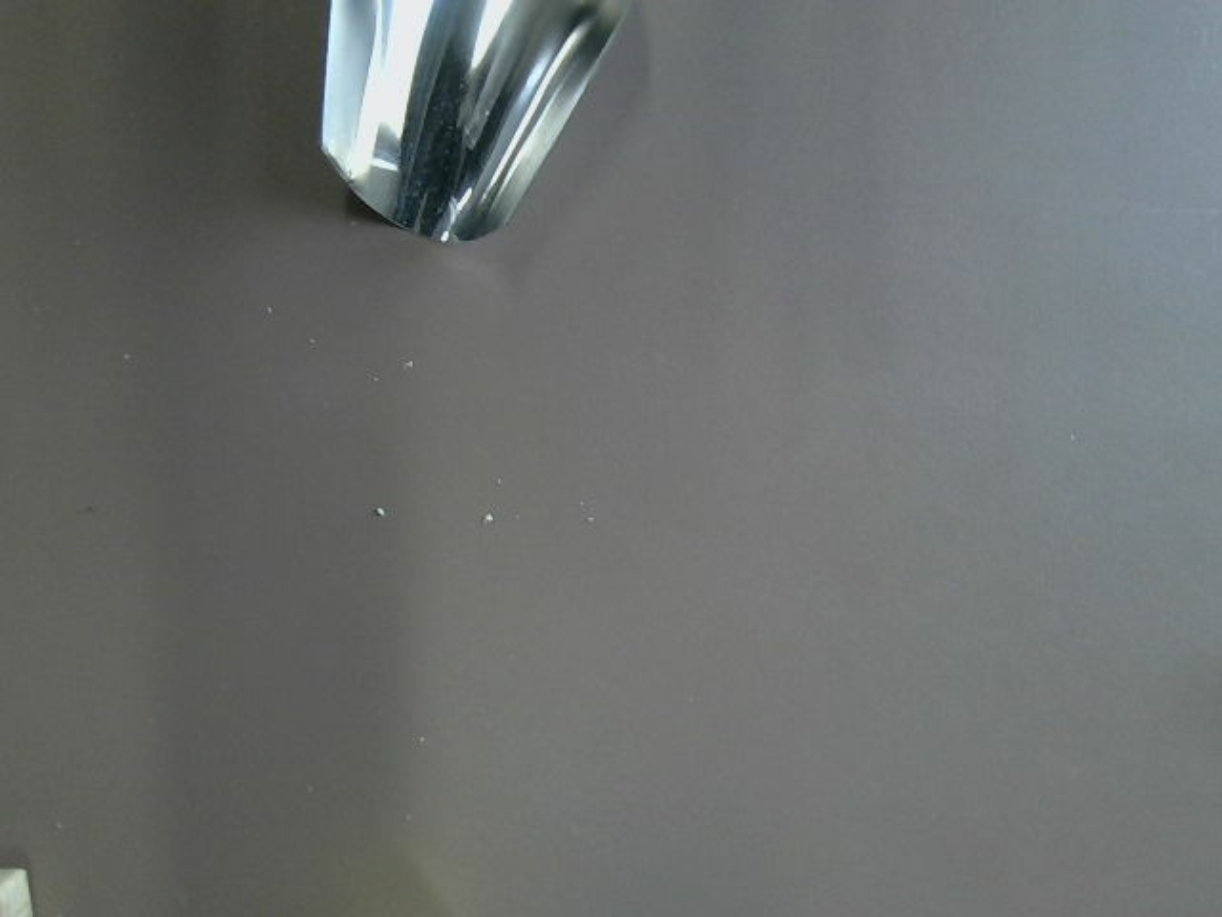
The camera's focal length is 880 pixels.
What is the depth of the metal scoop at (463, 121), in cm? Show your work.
True size ~ 8.2 cm
Endpoints: (321, 121), (568, 121)
Size in the image = 568 - 321 = 247 px
Depth = focal length * true size / size in the image = 880 * 8.2 / 247 = 29.2 cm
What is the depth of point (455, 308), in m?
0.323
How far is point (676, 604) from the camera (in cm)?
33.4
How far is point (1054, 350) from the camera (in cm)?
33.1
